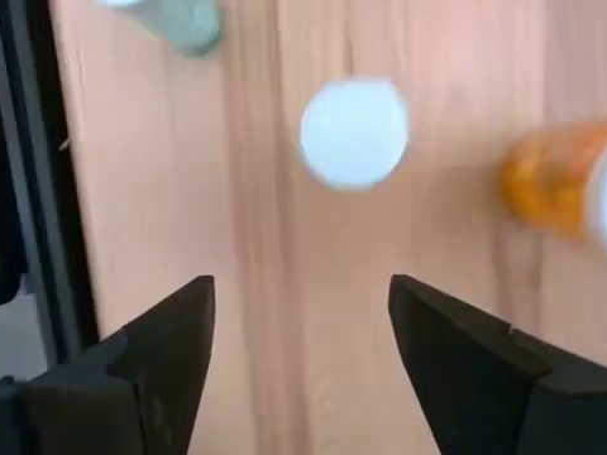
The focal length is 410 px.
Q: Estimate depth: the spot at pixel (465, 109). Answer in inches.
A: 6.2 in
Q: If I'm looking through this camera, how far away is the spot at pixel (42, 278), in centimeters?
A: 17.5 cm
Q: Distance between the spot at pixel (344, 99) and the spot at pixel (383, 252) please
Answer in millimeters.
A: 84 mm
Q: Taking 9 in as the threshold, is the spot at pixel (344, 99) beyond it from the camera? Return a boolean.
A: False
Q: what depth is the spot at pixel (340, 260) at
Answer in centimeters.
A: 16.9 cm
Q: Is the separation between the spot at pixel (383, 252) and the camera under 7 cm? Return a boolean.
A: False
